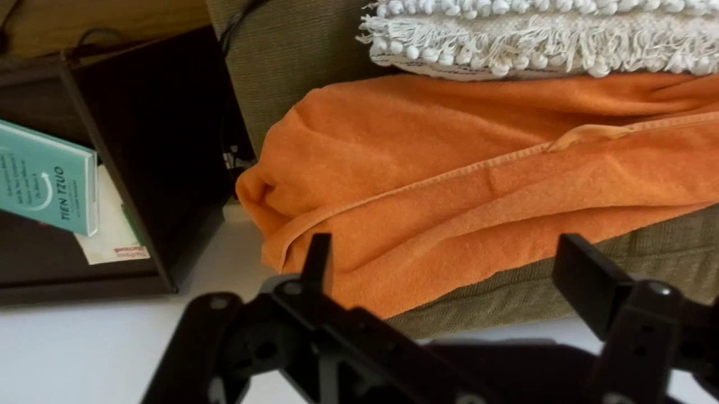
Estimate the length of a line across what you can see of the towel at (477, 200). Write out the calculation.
Physical size: about 21.6 cm
Endpoints: (477, 82), (478, 281)
Apparent size = sqrt((478 - 477)^2 + (281 - 82)^2) = 199 px
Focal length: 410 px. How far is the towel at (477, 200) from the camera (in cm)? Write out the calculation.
Depth = focal length * physical size / apparent size = 410 * 21.6 / 199 = 44.5 cm
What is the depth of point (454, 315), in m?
0.534
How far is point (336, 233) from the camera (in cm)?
45.3
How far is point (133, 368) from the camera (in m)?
0.684
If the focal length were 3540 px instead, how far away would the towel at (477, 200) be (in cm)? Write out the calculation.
Depth = focal length * physical size / apparent size = 3540 * 21.6 / 199 = 384.2 cm
